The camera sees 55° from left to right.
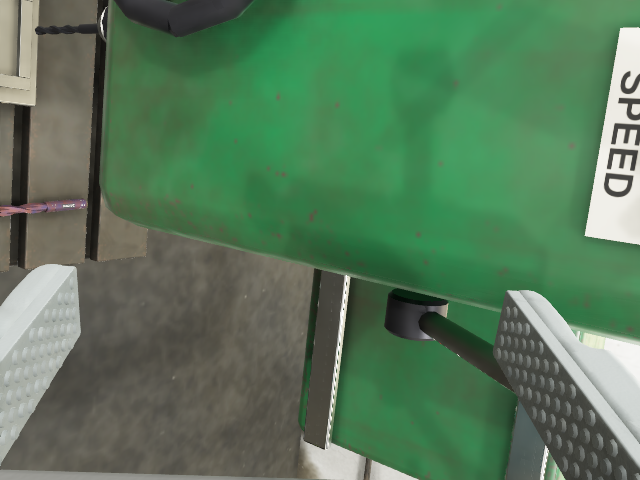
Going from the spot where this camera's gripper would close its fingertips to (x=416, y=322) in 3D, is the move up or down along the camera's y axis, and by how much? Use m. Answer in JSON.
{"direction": "down", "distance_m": 0.029}

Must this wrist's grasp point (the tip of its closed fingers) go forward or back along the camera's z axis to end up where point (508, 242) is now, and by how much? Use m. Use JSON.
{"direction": "forward", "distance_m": 0.114}

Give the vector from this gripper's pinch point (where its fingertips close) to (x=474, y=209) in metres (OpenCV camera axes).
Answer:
(0.079, -0.033, 0.121)

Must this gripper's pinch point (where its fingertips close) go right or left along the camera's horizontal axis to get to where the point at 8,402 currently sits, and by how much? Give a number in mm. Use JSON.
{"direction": "left", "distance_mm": 53}

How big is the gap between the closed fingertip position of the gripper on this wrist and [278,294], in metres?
2.03

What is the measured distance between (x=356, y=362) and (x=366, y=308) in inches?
2.14

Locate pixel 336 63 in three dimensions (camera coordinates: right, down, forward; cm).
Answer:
(0.9, -9.3, 32.1)

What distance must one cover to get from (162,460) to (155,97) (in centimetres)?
166.2

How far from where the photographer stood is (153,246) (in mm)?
1665

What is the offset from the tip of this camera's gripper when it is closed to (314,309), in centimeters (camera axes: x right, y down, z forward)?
(0.1, 5.0, 44.7)

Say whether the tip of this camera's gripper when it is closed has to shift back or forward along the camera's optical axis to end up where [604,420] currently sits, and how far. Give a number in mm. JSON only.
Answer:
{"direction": "back", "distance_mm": 50}

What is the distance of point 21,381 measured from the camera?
124 mm

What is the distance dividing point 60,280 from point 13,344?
0.095 ft

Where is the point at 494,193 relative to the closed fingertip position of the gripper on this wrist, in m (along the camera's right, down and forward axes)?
(0.086, -0.040, 0.116)

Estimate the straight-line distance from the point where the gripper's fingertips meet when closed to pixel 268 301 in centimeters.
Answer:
199.2

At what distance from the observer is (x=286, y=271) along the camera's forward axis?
2195 millimetres

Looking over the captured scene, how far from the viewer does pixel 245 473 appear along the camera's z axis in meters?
2.20

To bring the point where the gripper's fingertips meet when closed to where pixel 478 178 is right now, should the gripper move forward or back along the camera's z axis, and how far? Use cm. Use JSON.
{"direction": "forward", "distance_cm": 11.9}

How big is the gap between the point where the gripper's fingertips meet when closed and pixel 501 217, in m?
0.15

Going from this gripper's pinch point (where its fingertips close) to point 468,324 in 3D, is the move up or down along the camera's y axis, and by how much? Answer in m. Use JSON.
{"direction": "down", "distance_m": 0.053}
